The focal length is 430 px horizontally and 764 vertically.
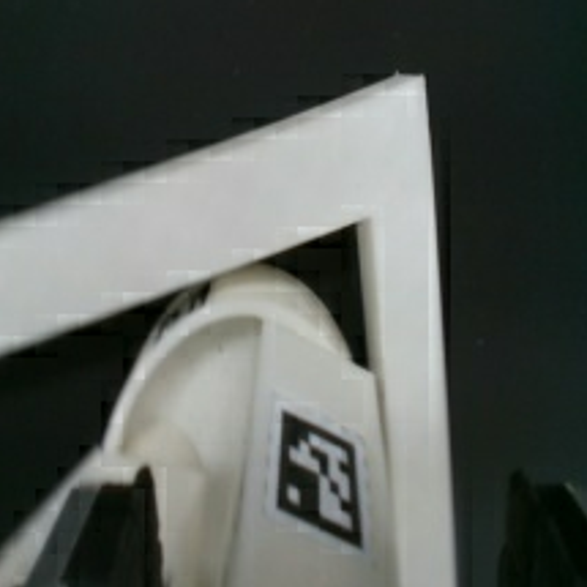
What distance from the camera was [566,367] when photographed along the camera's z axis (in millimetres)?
180

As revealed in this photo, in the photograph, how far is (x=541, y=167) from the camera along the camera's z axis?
166mm

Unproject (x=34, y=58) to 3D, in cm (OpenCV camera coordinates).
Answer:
(-8.8, -4.5, 14.9)

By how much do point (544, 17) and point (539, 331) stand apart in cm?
7.0

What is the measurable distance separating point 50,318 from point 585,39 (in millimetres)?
193

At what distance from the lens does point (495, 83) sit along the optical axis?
16.0cm

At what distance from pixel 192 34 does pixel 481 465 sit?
152 mm

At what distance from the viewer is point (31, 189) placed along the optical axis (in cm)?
15.5

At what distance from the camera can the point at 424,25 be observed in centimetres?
15.5

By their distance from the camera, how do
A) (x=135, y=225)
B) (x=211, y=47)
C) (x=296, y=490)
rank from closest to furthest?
1. (x=296, y=490)
2. (x=135, y=225)
3. (x=211, y=47)

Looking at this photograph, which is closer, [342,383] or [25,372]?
[342,383]

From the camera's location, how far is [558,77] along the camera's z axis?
161 mm

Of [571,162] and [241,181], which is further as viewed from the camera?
[571,162]

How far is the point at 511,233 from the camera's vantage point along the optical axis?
6.67 inches

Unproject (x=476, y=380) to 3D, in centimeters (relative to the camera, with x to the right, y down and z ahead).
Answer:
(7.6, 2.0, 17.8)

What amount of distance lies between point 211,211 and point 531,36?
0.122m

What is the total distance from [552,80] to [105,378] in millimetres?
182

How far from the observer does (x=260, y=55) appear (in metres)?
0.153

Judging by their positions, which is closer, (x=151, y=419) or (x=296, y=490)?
(x=296, y=490)

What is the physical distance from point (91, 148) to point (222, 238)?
0.058m

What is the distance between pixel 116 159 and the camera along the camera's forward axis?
155mm

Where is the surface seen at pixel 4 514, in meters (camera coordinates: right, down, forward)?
(-0.116, 0.050, 0.175)

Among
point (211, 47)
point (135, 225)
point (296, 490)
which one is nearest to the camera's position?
point (296, 490)
